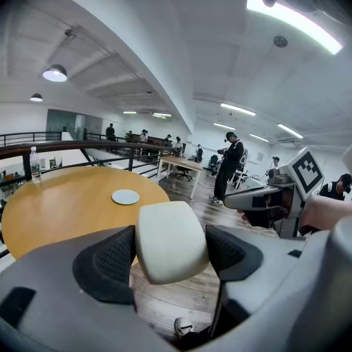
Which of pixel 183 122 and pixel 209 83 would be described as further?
pixel 183 122

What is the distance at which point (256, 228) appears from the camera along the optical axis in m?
1.778

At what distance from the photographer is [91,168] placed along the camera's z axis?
0.813 m

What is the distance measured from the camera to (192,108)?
4.715 metres

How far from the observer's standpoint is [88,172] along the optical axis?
0.711 metres

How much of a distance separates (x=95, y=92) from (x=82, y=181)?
7371 mm

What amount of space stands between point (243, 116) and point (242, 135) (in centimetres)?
192.8

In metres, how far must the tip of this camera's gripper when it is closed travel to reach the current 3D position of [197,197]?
2.686

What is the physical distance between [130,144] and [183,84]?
2782 mm

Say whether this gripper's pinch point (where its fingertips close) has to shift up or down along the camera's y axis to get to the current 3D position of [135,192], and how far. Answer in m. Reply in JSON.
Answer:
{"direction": "down", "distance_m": 0.054}

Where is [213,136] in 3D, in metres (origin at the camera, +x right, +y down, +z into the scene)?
(2.552, -2.674, 6.597)

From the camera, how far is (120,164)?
15.232ft

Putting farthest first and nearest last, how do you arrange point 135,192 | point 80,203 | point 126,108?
1. point 126,108
2. point 135,192
3. point 80,203

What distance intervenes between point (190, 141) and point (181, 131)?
923mm

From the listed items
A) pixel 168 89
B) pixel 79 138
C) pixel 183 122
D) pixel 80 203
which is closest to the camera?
pixel 80 203

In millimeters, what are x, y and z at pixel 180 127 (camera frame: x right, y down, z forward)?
(317, -3247, 6561)

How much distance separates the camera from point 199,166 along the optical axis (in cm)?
247.1

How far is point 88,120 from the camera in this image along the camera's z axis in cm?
483.2

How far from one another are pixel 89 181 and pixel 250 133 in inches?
326.81

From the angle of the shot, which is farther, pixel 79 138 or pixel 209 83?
pixel 79 138

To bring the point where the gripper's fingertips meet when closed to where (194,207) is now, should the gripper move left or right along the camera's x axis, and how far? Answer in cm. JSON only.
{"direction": "right", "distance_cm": 39.0}

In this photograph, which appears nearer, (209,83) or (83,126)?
(209,83)

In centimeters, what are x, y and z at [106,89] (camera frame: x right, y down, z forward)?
(-370.2, -472.7, 396.7)

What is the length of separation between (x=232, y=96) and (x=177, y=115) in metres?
2.488

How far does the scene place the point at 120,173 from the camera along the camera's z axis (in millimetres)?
867

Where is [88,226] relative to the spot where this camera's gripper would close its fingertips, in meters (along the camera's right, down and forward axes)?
(-0.338, 0.144, 0.191)

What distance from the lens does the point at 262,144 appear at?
242.00 inches
